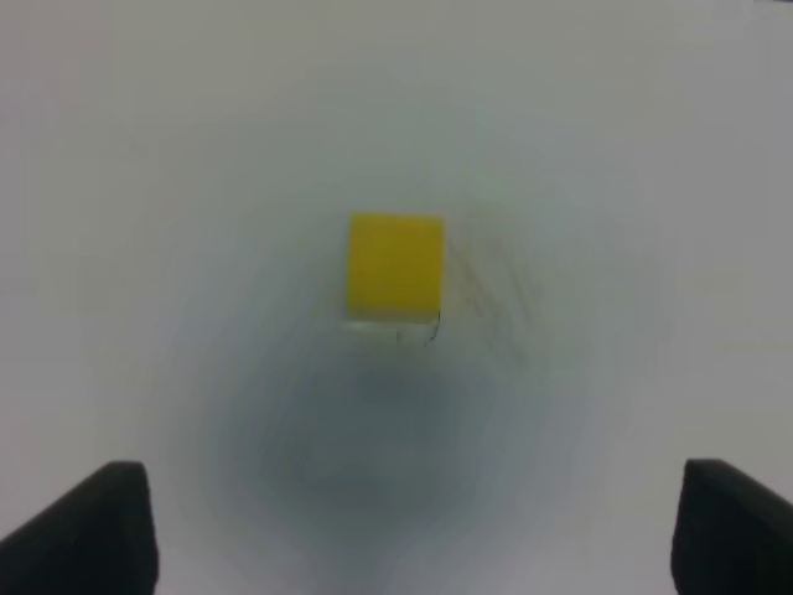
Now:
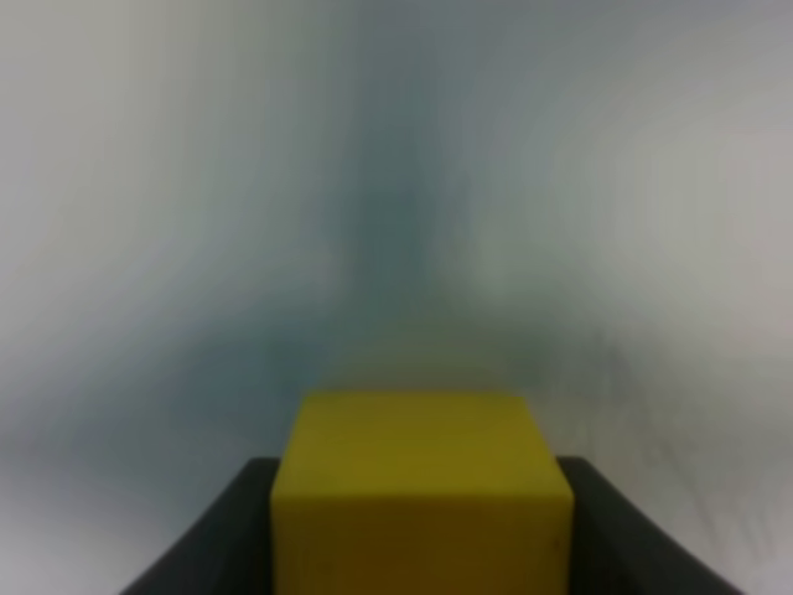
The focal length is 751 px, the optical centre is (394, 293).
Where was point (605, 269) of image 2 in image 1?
[488, 165]
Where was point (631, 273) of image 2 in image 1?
[498, 167]
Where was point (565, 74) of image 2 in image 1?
[473, 93]
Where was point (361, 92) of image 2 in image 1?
[397, 92]
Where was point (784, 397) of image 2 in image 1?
[561, 222]
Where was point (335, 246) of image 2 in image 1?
[382, 147]
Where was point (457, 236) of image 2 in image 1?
[430, 147]
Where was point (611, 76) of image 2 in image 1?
[490, 95]
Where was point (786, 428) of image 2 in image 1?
[562, 235]
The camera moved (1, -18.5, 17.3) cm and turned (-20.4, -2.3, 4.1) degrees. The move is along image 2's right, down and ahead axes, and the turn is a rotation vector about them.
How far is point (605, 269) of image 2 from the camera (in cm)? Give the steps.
Match in image 1: (488, 165)
Lens distortion: small
Corrected for the turn = (488, 165) rotated by (20.4, 2.3, -4.1) degrees = (513, -153)
Shift in y = -153 - 269 = -422 px
Pixels from centre = -153 - 293 = -446 px
Depth = (focal length * move down - pixels from centre * move ahead) / shift = (751 * (-18.5) - (-446) * 17.3) / (-422) = (-13893.5 - (-7715.8)) / (-422) = -6177.7 / (-422) = 14.6 cm
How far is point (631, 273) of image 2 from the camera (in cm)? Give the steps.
Match in image 1: (498, 167)
Lens distortion: small
Corrected for the turn = (498, 167) rotated by (20.4, 2.3, -4.1) degrees = (525, -151)
Shift in y = -151 - 273 = -424 px
Pixels from centre = -151 - 293 = -444 px
Depth = (focal length * move down - pixels from centre * move ahead) / shift = (751 * (-18.5) - (-444) * 17.3) / (-424) = (-13893.5 - (-7681.2)) / (-424) = -6212.3 / (-424) = 14.7 cm
